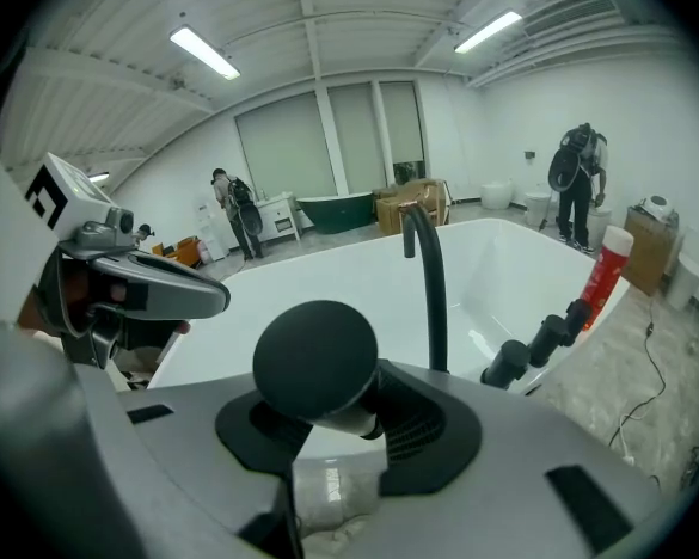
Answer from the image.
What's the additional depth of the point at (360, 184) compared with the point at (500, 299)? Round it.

2.5 m

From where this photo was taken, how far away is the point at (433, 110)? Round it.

2.4 m

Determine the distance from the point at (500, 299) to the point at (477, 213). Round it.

2.8 m

